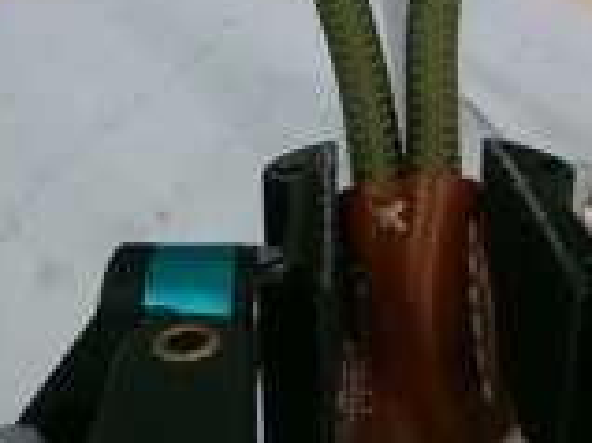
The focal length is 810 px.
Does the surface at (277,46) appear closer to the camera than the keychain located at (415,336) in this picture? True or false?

False

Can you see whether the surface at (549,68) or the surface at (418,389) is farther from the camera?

surface at (549,68)

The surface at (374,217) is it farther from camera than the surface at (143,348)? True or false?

True

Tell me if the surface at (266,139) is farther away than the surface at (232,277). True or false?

True

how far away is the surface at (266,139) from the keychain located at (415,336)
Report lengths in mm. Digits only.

289

